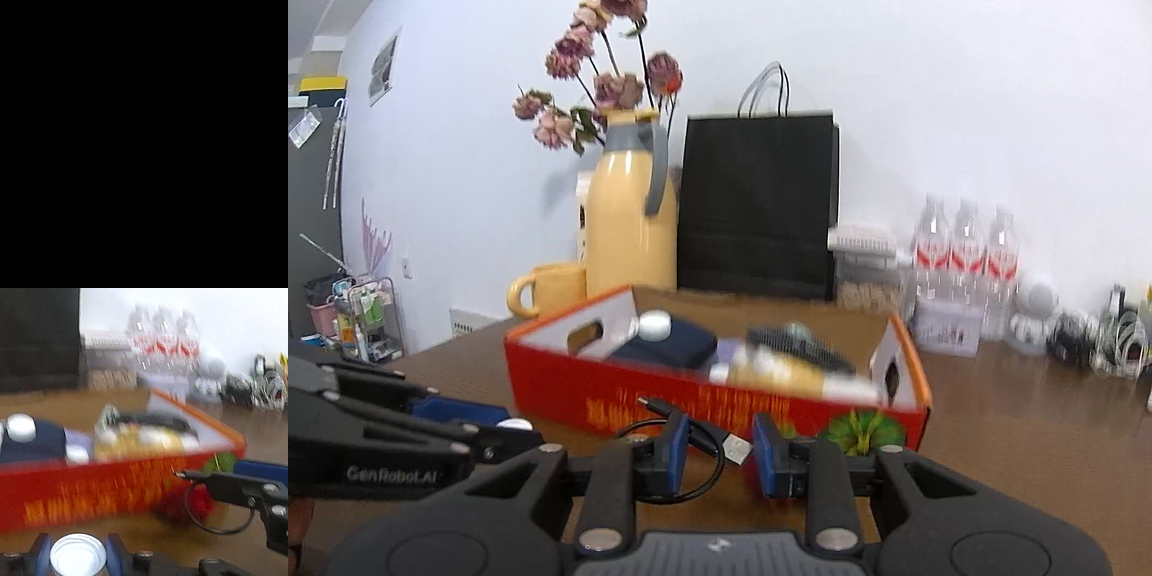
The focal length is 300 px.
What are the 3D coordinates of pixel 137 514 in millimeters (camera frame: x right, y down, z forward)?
(-6, 81, 294)

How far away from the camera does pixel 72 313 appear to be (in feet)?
1.801

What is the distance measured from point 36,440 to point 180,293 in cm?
60.7

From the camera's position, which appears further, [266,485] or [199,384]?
[199,384]

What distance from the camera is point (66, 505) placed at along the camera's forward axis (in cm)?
24.9

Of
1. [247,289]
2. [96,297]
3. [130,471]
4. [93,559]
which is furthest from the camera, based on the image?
[247,289]

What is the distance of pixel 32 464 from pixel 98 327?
50.5 centimetres

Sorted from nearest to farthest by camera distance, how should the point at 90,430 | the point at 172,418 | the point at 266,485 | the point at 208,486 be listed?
the point at 266,485 < the point at 208,486 < the point at 172,418 < the point at 90,430

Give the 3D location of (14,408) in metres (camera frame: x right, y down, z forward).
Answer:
(-0.185, -0.037, 0.413)

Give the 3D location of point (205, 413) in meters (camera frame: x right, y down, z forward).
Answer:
(0.140, -0.042, 0.678)

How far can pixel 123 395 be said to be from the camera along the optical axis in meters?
0.486

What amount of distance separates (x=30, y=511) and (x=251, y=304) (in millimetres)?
853

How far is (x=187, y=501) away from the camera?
0.260 metres

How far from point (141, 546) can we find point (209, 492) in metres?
0.097

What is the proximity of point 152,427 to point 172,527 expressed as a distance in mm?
100

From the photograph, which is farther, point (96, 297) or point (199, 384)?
point (199, 384)

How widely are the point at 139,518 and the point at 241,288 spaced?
2.531 ft

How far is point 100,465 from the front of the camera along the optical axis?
24.6cm

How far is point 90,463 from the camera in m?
0.241

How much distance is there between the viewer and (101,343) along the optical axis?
55.1 centimetres

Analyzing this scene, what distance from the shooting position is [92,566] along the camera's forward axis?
0.118m

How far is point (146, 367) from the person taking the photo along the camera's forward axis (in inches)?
28.15

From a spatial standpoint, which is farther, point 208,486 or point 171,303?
point 171,303
